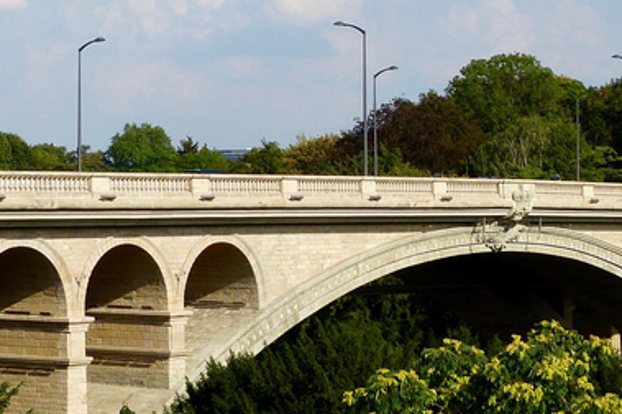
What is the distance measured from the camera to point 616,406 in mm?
22110

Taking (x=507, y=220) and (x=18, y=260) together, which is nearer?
(x=18, y=260)

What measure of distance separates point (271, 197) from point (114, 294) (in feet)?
15.5

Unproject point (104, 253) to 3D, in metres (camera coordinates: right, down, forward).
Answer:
(-4.49, 1.02, 35.51)

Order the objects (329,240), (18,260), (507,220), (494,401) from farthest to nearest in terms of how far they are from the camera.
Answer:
(507,220) → (329,240) → (18,260) → (494,401)

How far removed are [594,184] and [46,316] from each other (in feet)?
87.8

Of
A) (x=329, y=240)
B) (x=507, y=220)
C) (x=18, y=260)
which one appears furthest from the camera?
(x=507, y=220)

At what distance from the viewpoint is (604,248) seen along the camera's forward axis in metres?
55.6

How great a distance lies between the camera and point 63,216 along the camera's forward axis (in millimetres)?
32932

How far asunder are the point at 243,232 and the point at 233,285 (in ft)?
4.89

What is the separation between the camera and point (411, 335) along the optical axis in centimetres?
6493

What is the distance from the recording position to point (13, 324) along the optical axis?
112 ft

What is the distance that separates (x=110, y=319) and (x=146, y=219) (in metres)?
3.24

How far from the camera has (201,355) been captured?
3878 cm

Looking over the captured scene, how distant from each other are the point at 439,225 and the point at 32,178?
698 inches

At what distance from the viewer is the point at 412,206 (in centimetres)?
4555

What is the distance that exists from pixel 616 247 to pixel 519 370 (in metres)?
32.8

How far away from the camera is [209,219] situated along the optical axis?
37.5 m

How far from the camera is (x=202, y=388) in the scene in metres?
35.6

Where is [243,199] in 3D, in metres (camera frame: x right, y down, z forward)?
(-1.59, -0.17, 38.73)

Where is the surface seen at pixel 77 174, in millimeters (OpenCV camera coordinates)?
(-4828, -661, 33787)

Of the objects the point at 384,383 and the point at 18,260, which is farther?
the point at 18,260
